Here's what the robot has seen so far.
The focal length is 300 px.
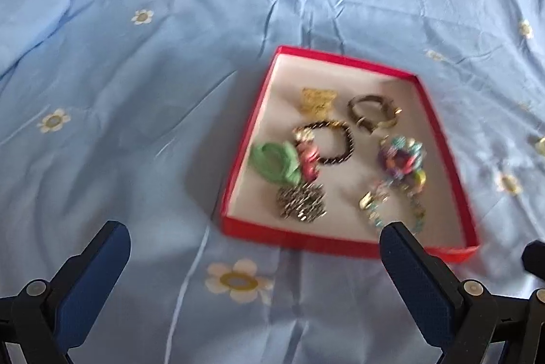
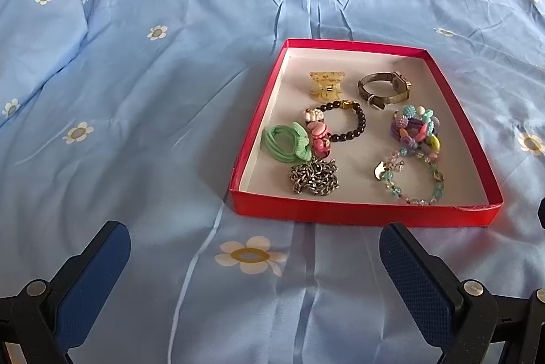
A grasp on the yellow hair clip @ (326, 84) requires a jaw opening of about 0.034 meters.
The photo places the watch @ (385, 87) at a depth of 0.342 meters.
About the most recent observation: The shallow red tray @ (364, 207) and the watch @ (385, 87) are 0.211 meters apart.
